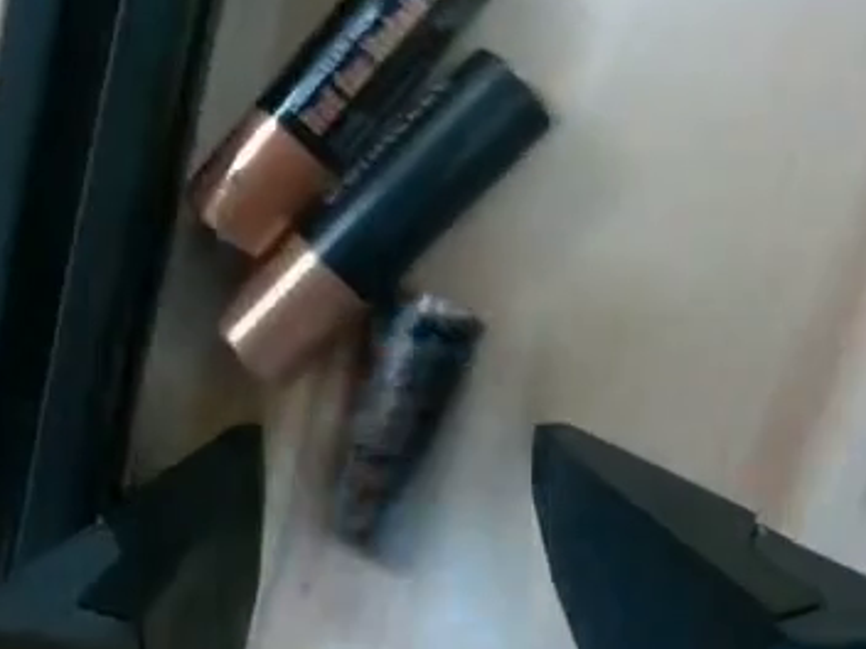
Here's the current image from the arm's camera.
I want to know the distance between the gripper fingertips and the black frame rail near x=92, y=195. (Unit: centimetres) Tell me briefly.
The gap is 5.5 cm.
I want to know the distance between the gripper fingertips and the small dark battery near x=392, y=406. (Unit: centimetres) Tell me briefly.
The gap is 1.1 cm.
